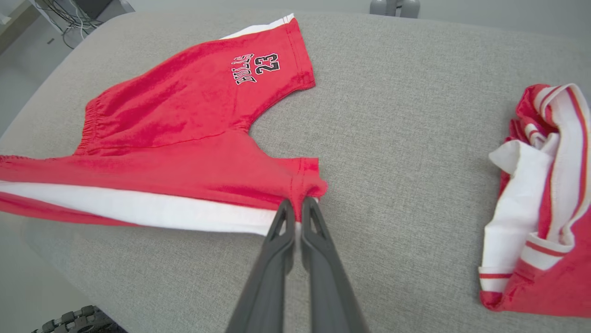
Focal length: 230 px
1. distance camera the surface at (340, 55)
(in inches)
About 11.9 in
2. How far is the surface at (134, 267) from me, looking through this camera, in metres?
About 0.228 m
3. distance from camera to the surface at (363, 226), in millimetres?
About 193 mm
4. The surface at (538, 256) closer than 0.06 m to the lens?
No
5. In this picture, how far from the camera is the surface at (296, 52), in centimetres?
About 29.4 cm
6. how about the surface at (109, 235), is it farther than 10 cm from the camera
Yes
